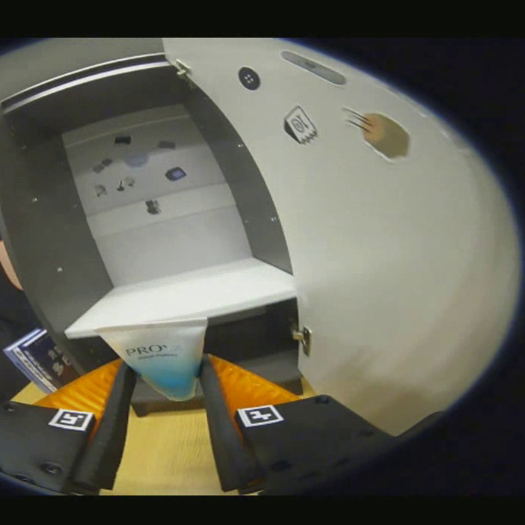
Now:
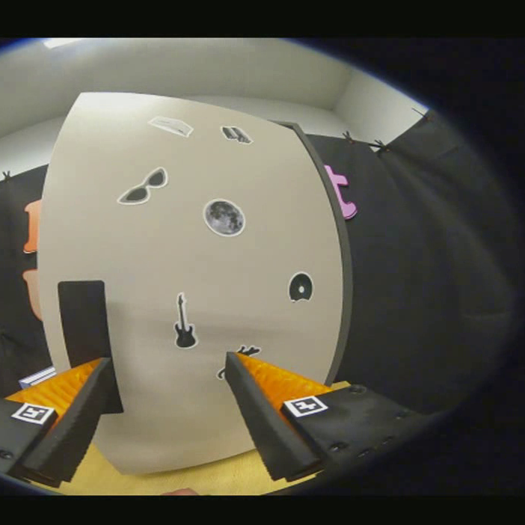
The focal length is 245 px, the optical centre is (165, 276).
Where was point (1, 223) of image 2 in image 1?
out of view
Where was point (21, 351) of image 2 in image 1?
[13, 324]
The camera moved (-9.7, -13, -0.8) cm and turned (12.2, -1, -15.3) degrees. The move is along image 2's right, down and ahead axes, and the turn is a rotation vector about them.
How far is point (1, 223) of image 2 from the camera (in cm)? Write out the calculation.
Match in image 1: out of view, so can't triangulate
Depth by eye ≈ 90.4 cm
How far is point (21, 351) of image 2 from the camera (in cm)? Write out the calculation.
Match in image 1: (13, 324)
Lens distortion: too large to triangulate
Depth by eye ≈ 90.3 cm
